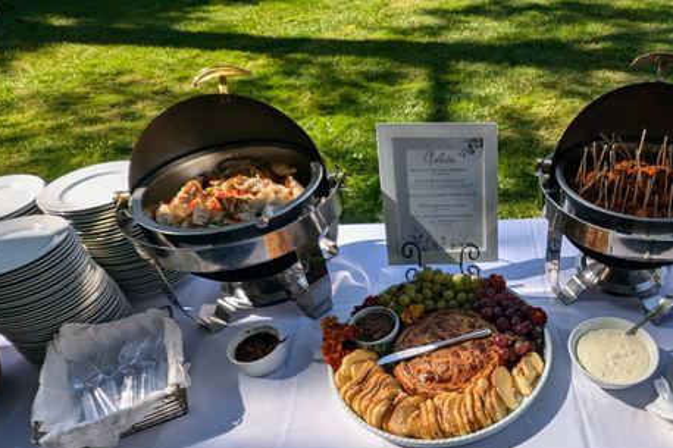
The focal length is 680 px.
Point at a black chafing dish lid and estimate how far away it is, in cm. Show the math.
Location: (212, 131)
Edge pixels: (132, 147), (296, 122)
Size in pixels = √((296 - 132)² + (147 - 122)²) = 166 px
True size ≈ 33.9 cm
Distance from the camera = focal length × true size / size in pixels = 680 × 33.9 / 166 = 138.9 cm
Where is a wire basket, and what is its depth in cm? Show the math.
Location: (152, 419)
Edge pixels: (31, 439), (185, 406)
Size in pixels = √((185 - 31)² + (439 - 406)²) = 157 px
True size ≈ 26.6 cm
Distance from the camera = focal length × true size / size in pixels = 680 × 26.6 / 157 = 115.2 cm
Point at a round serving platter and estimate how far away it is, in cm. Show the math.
Location: (466, 436)
Edge pixels: (360, 425), (542, 387)
Size in pixels = √((542 - 360)² + (425 - 387)²) = 186 px
True size ≈ 29.4 cm
Distance from the camera = focal length × true size / size in pixels = 680 × 29.4 / 186 = 107.5 cm
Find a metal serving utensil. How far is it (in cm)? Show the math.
Location: (432, 347)
Edge pixels: (378, 362), (491, 331)
Size in pixels = √((491 - 378)² + (362 - 331)²) = 117 px
True size ≈ 21.0 cm
Distance from the camera = focal length × true size / size in pixels = 680 × 21.0 / 117 = 122.1 cm
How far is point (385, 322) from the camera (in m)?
1.30
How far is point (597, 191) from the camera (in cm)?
129.8
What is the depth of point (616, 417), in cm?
114.4
